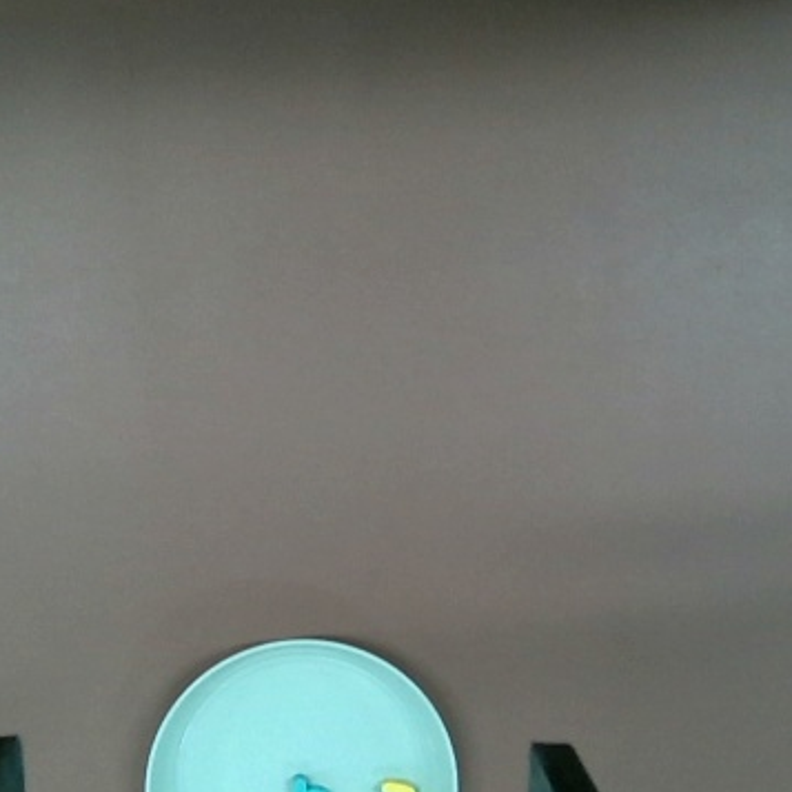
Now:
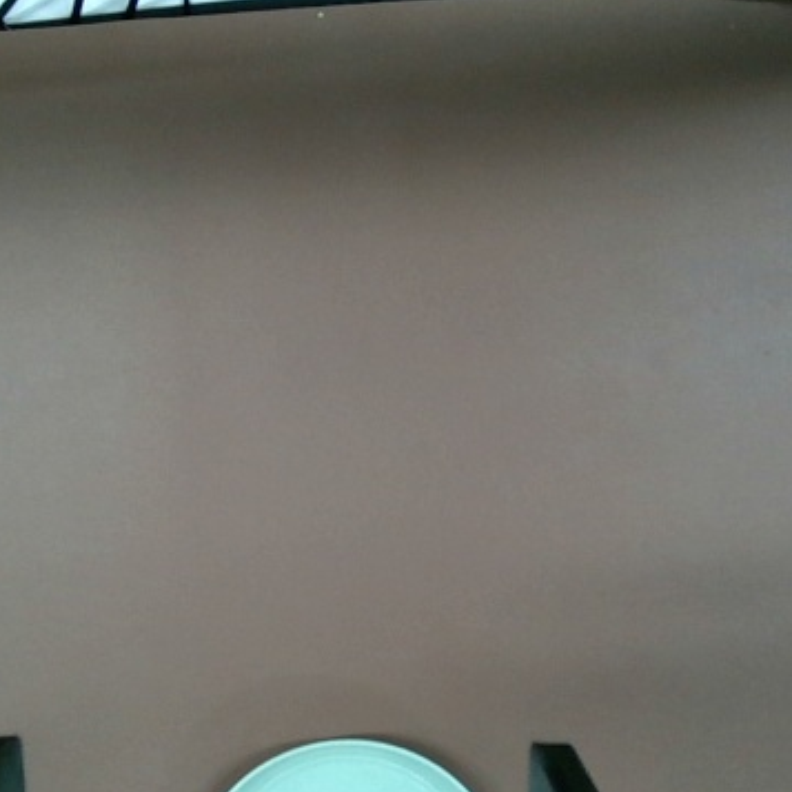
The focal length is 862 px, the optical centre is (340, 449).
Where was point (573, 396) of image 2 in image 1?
[528, 306]
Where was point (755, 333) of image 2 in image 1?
[707, 247]
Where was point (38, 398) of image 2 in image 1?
out of view
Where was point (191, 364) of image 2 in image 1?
[148, 269]
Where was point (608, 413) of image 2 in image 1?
[562, 324]
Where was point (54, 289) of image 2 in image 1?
[6, 190]
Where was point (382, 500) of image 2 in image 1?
[338, 407]
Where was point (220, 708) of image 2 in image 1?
[178, 611]
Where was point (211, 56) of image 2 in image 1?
out of view
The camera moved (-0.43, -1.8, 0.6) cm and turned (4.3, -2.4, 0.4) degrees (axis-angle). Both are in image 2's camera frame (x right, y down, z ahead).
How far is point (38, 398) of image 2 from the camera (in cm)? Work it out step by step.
Match in image 1: out of view, so can't triangulate
Estimated depth: about 54.6 cm
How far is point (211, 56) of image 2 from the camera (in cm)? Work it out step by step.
Match in image 1: out of view, so can't triangulate
Estimated depth: about 54.7 cm
